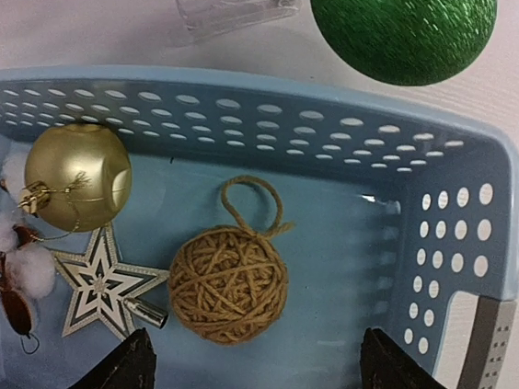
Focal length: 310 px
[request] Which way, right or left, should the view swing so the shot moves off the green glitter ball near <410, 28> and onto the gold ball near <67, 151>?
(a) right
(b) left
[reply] b
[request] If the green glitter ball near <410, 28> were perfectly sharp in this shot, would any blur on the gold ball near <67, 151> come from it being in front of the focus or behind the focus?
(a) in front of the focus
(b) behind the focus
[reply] b
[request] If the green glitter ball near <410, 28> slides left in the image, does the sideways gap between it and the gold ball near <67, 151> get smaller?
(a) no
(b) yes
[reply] b
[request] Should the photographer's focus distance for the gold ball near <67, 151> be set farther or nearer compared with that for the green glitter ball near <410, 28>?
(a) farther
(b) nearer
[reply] a
